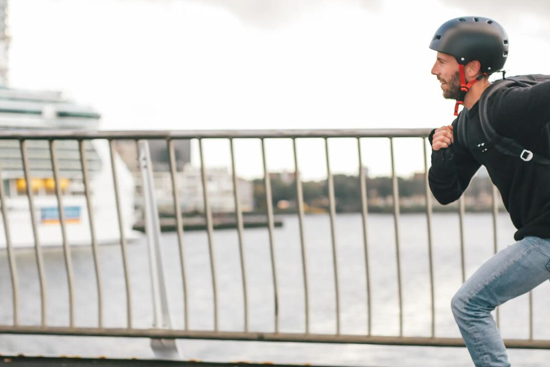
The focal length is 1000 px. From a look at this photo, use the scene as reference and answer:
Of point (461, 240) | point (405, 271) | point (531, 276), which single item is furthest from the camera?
point (405, 271)

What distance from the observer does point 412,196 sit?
5.47 meters

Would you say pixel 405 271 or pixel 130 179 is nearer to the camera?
pixel 130 179

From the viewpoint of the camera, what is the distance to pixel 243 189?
5797 mm

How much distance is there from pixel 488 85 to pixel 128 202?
53244 mm

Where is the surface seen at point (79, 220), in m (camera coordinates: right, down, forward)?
(-10.73, 2.04, 55.62)

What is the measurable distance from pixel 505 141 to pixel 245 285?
2440 mm

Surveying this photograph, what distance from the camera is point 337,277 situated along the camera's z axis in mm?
5359

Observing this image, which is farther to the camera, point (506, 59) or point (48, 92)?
point (48, 92)

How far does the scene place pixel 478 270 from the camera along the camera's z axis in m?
3.51

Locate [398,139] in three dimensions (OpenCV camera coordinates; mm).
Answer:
(631, -226, 5125)

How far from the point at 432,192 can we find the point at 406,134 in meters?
1.54

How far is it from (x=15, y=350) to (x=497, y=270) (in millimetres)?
24916

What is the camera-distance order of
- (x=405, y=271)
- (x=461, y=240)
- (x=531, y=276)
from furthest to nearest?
1. (x=405, y=271)
2. (x=461, y=240)
3. (x=531, y=276)

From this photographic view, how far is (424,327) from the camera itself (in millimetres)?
29598

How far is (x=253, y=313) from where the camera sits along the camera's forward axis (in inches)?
1376

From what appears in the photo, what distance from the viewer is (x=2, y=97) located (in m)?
56.9

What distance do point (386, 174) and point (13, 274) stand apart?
90.6 inches

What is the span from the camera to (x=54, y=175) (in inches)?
232

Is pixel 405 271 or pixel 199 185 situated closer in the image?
pixel 199 185

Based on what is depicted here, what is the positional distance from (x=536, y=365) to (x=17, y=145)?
3857cm

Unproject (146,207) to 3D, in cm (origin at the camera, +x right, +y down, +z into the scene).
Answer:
(-69, 13, 543)

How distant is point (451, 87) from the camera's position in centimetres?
348
